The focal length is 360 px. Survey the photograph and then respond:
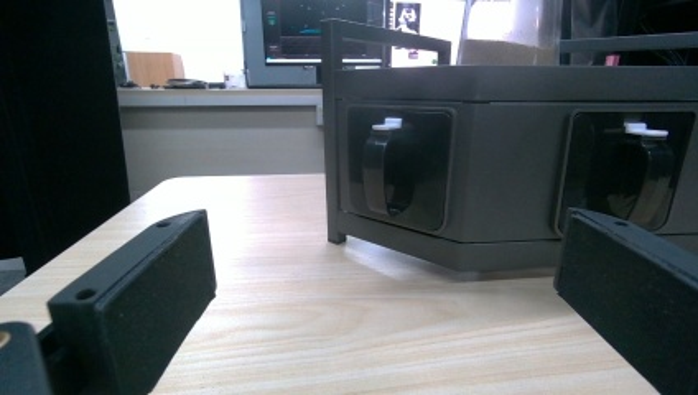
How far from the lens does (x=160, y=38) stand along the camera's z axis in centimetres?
353.1

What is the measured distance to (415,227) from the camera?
0.996 feet

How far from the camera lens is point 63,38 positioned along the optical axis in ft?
3.69

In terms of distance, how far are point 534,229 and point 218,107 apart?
57.67 inches

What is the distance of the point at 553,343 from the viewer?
221 mm

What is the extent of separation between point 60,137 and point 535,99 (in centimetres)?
144.0

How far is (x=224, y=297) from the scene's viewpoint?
0.896ft

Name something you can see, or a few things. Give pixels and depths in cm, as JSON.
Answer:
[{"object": "tray", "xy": [494, 165], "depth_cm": 26.5}]

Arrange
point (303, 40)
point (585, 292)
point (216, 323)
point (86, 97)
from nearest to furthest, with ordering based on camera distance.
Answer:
1. point (585, 292)
2. point (216, 323)
3. point (86, 97)
4. point (303, 40)

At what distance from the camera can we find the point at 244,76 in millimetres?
1741

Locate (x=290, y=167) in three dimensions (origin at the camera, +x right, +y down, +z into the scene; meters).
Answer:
(-0.264, -0.142, 1.624)

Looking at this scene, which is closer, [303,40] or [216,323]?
[216,323]

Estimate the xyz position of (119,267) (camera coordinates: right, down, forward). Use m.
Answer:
(-0.044, 0.013, 0.068)

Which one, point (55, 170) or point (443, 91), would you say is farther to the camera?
point (55, 170)

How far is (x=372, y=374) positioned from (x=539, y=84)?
0.731 ft

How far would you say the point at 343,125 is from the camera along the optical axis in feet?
1.10

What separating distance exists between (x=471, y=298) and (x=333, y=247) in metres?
0.15

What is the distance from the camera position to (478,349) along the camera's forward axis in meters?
0.21
